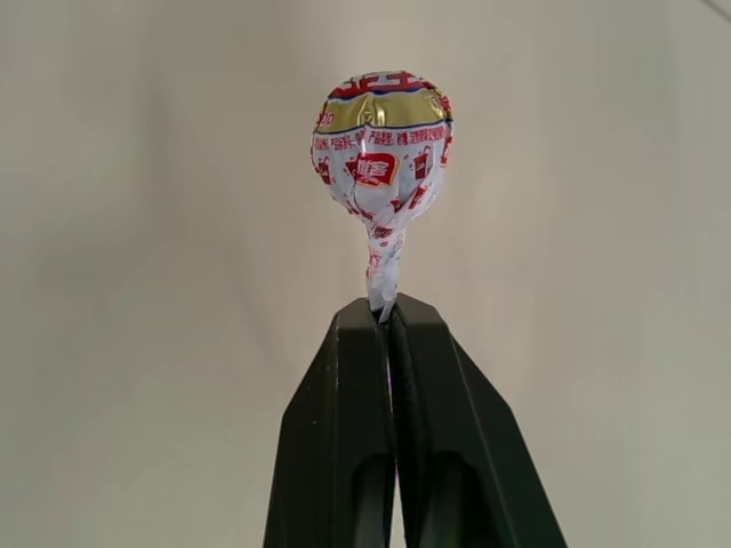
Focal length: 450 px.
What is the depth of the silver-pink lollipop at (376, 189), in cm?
8.6
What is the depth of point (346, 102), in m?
0.083
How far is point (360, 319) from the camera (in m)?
0.084
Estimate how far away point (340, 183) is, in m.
0.084
